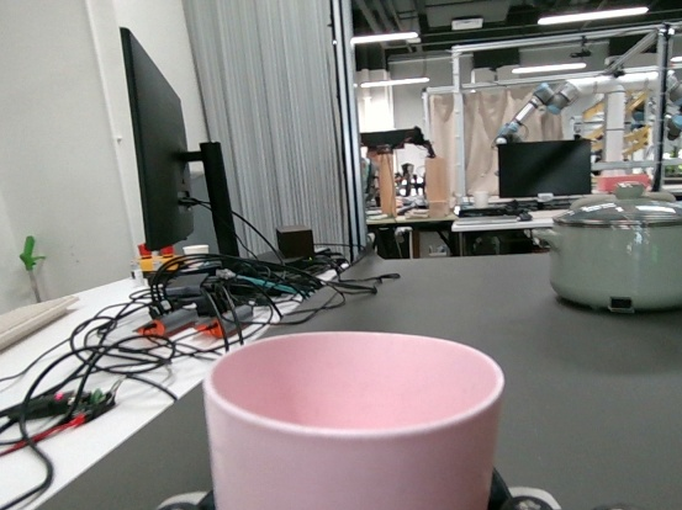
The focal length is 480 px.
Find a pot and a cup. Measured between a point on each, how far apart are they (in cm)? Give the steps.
Pot: pixel (625, 255), depth ≈ 69.5 cm
Cup: pixel (352, 450), depth ≈ 8.0 cm
Gap across the image ≈ 35.2 cm
Depth gap = 69.5 − 8.0 = 61.5 cm
Distance = √(gap across the image² + depth gap²) = √(35.2² + 61.5²) = 70.9 cm
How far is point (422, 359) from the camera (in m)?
0.14
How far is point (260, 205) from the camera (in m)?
2.59
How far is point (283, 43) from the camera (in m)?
2.39
